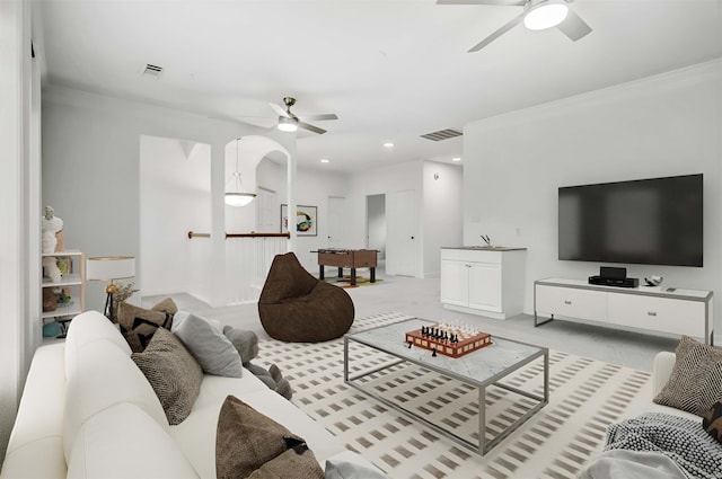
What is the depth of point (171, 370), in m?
1.480
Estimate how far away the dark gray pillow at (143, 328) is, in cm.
183.8
